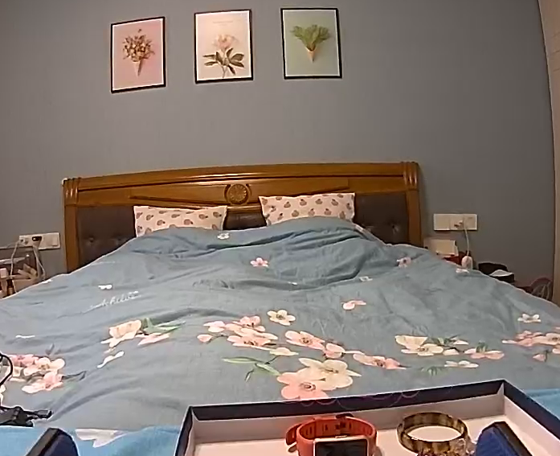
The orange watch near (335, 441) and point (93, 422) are 0.4m apart.
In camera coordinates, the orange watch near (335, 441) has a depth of 0.3m.
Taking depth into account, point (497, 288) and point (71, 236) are 2.0m apart.
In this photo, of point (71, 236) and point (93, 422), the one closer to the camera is point (93, 422).
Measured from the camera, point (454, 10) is 2.5m away.
